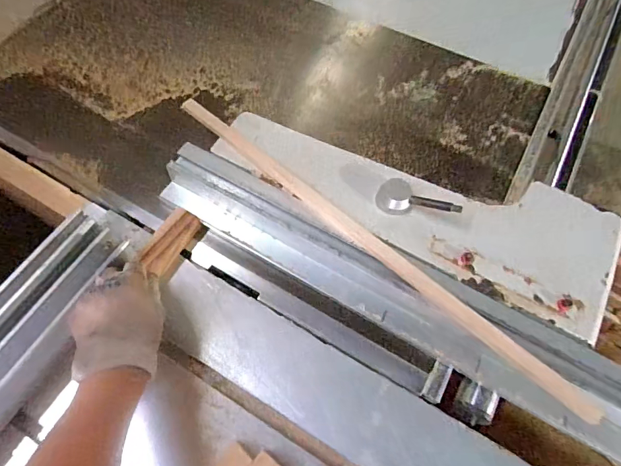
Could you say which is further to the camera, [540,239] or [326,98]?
[326,98]

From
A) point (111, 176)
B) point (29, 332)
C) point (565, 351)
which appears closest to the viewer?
point (29, 332)

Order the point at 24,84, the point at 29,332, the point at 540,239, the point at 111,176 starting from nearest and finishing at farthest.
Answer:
1. the point at 29,332
2. the point at 540,239
3. the point at 111,176
4. the point at 24,84

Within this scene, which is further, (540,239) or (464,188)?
(464,188)

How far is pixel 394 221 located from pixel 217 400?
1.063 ft

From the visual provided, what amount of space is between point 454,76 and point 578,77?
245 mm

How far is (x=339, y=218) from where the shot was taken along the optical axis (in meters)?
0.56

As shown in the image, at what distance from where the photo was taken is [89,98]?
70.6 cm

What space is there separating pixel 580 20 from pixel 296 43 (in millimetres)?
557

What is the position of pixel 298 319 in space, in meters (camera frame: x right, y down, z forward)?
(-0.017, 0.115, 0.551)

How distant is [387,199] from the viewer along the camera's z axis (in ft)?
1.90

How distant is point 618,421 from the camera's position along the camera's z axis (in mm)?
496

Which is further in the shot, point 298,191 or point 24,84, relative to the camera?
point 24,84

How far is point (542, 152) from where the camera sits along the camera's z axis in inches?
28.07

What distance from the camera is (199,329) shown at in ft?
1.75

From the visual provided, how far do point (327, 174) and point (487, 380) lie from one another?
1.127 ft

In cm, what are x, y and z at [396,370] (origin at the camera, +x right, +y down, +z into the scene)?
(10.6, 17.2, 52.8)

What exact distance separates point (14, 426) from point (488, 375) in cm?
58.5

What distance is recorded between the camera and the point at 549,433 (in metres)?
0.51

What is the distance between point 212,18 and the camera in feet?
2.71

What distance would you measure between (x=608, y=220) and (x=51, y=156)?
2.700ft

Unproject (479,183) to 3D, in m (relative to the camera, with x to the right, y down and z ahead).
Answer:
(0.260, -0.077, 0.665)

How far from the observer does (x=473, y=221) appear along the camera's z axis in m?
0.58
